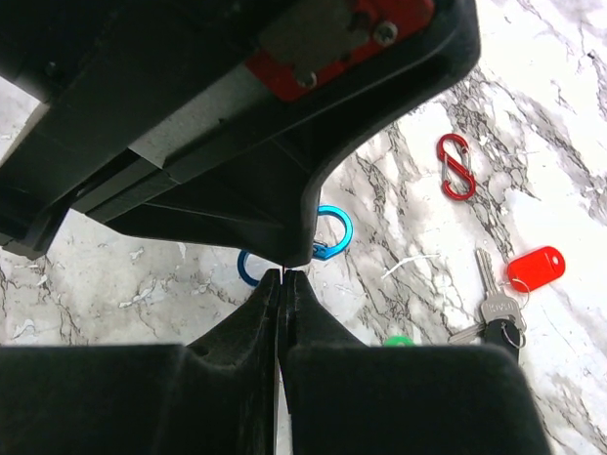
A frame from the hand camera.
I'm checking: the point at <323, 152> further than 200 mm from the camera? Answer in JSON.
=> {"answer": false}
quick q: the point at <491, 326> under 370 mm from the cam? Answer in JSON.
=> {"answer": true}
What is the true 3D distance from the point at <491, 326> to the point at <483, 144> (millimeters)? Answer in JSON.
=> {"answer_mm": 132}
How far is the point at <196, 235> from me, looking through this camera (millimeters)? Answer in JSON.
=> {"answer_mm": 126}
